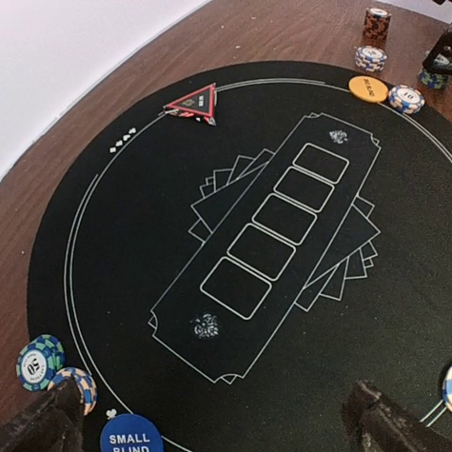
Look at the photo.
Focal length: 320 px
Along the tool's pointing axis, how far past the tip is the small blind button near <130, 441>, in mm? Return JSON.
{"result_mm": 51}
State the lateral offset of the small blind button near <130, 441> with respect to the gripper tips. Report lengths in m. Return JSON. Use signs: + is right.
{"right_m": -0.057}
